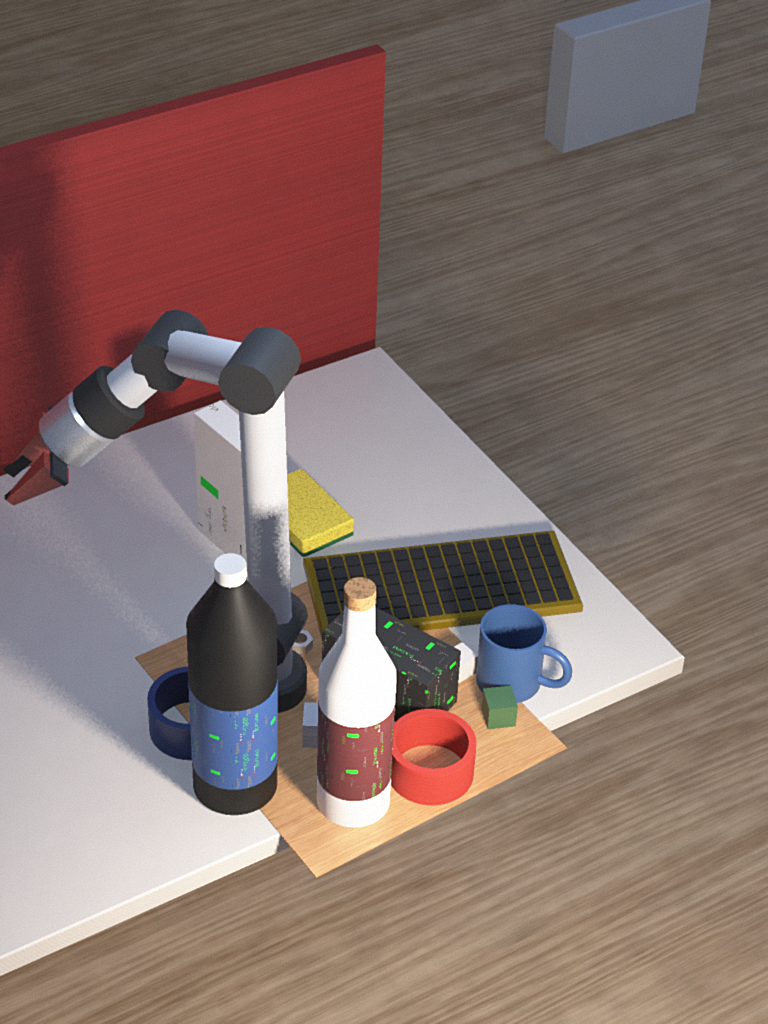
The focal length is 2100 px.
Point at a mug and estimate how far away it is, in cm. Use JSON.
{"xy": [516, 652], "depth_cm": 223.8}
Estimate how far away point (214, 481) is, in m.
2.401
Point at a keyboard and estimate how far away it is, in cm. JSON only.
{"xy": [450, 580], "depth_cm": 241.4}
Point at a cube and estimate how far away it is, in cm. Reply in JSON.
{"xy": [499, 707], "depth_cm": 224.3}
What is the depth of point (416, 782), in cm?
215.9
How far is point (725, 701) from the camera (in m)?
3.197
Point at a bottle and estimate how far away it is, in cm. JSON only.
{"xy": [355, 717], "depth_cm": 204.5}
